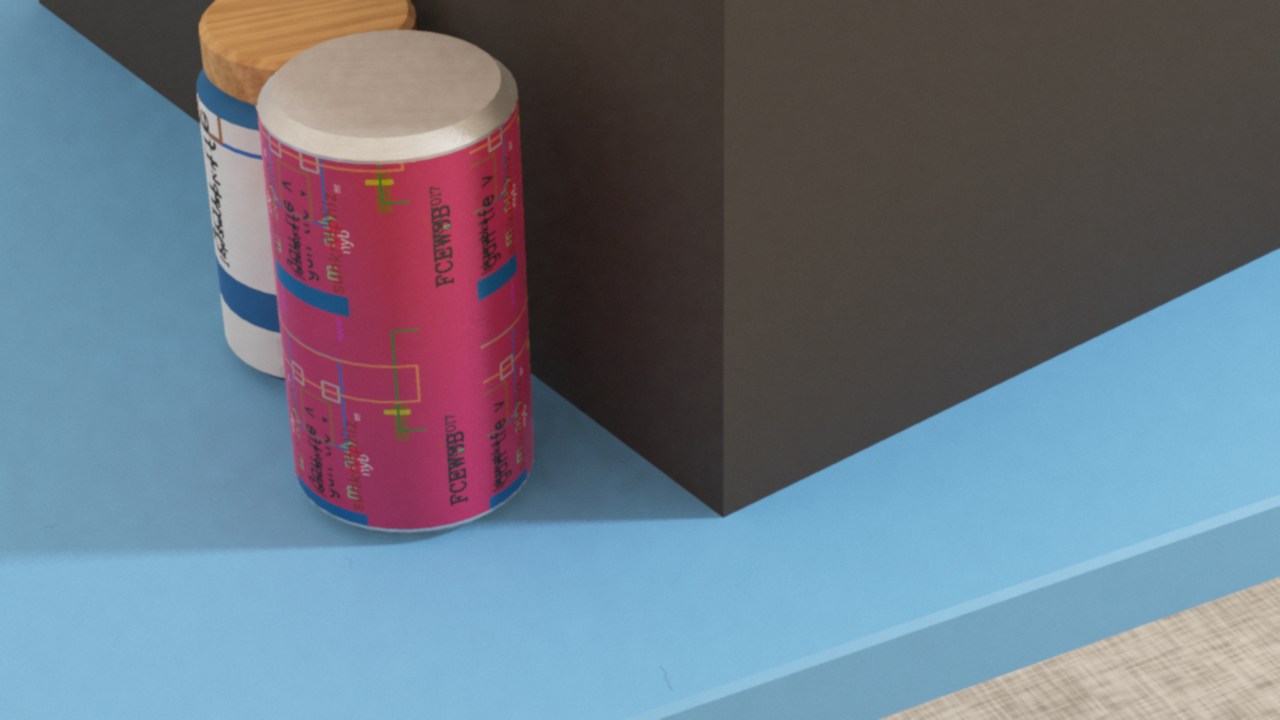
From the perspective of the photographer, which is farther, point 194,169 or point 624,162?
point 194,169

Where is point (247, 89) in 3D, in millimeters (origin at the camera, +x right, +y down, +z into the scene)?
(-106, -73, 746)

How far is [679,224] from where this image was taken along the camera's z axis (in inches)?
27.96

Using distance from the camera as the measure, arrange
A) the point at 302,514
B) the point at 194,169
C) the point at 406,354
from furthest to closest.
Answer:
the point at 194,169 > the point at 302,514 > the point at 406,354

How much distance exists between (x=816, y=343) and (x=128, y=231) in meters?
0.254

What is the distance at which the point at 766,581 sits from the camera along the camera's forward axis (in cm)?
72.2

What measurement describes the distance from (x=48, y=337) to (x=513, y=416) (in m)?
0.170

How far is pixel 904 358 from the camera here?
0.763m

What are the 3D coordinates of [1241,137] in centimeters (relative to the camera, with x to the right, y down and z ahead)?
(17.8, -6.6, 81.7)

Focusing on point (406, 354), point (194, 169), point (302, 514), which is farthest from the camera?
point (194, 169)

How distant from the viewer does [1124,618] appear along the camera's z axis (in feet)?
2.439

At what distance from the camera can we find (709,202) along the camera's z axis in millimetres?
695

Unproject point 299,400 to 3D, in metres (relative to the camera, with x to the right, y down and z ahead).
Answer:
(-0.090, 0.011, 0.729)

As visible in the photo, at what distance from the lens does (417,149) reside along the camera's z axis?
0.673 m

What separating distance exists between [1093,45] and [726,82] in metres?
0.133

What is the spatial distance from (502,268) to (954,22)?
0.438ft

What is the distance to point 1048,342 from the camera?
0.802m

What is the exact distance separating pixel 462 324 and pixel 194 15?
248 mm

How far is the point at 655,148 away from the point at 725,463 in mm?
89

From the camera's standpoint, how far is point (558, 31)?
2.377 feet

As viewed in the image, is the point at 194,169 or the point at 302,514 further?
the point at 194,169

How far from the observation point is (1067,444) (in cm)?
77.1
